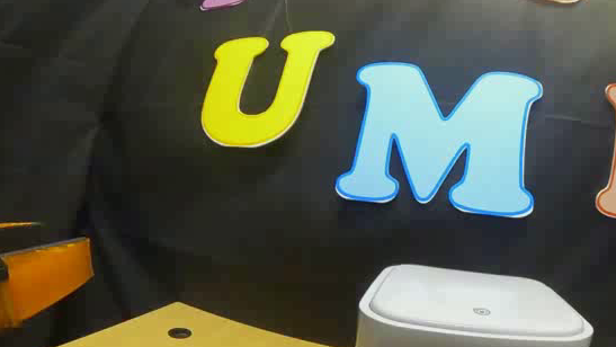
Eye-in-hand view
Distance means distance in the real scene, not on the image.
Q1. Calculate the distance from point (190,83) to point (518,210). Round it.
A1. About 83 centimetres

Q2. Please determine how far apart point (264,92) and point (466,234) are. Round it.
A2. About 54 centimetres

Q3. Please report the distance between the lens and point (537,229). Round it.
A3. About 52 centimetres

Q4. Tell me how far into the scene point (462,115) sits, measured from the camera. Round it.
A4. About 57 centimetres

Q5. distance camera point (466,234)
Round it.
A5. About 57 centimetres

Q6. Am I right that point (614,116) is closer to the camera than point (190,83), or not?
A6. Yes

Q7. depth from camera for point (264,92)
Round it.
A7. About 78 centimetres

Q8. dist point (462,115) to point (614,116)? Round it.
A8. About 29 centimetres

